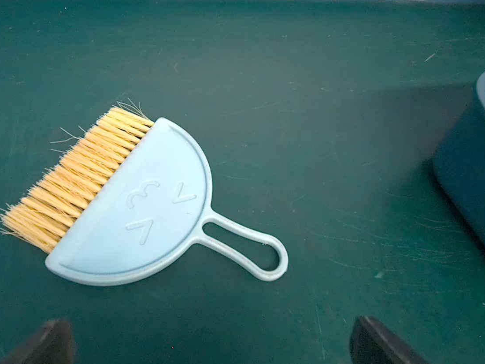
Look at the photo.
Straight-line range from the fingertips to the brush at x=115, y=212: 3.9 inches.
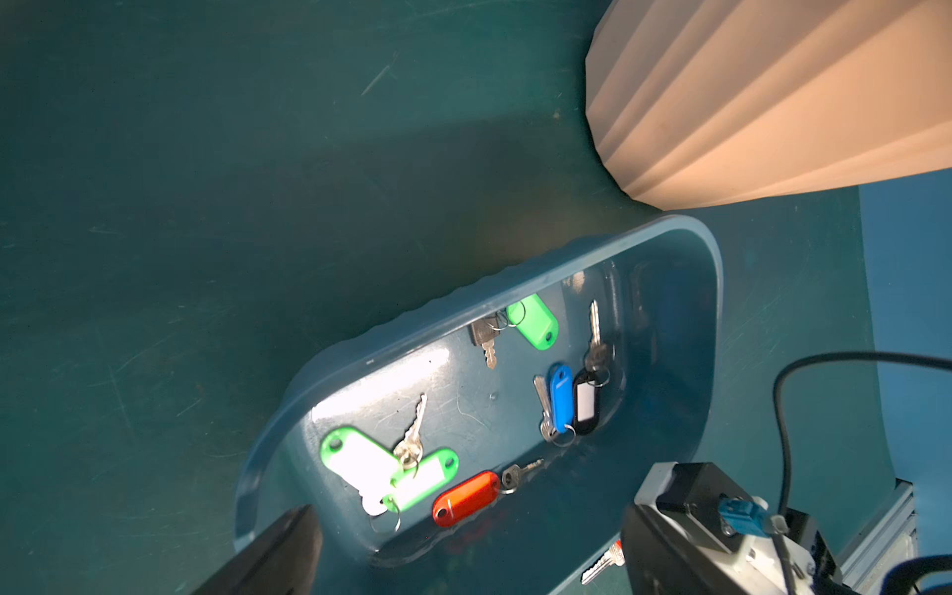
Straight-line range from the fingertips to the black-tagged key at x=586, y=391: 6.9 inches.
